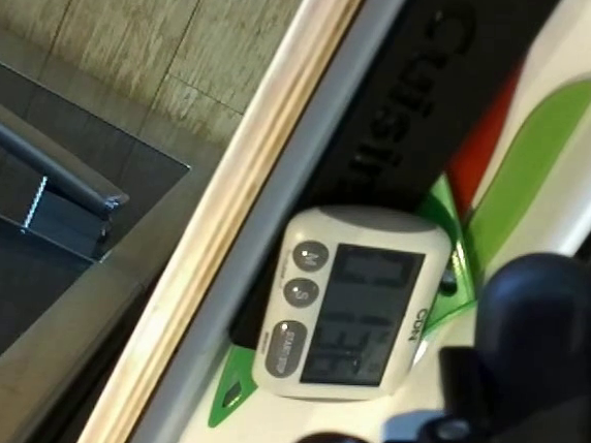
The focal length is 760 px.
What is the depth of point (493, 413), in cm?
16.0
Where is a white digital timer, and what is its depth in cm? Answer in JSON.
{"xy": [365, 254], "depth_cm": 26.8}
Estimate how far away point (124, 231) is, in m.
0.635
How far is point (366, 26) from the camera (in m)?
0.230
